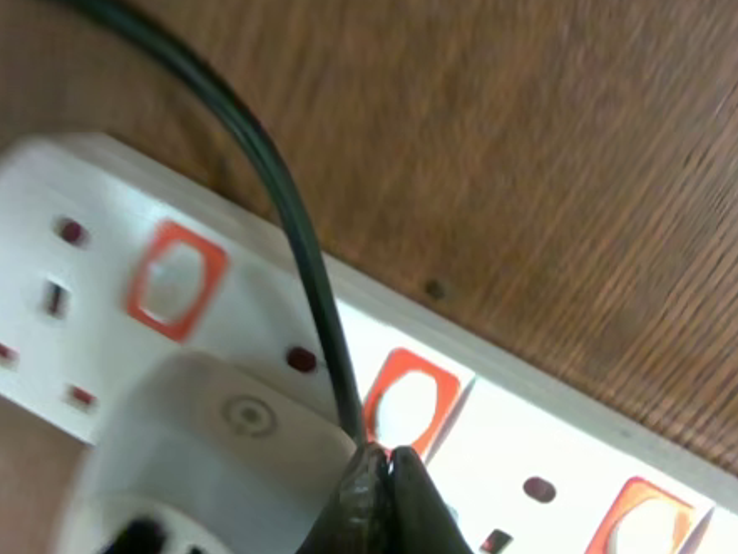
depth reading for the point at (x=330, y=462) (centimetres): 9.6
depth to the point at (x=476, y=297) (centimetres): 12.7
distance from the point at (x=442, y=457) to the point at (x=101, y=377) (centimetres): 8.1
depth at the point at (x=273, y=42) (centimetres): 12.1
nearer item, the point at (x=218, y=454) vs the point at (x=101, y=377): point at (x=218, y=454)
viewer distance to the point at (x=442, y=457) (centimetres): 11.7
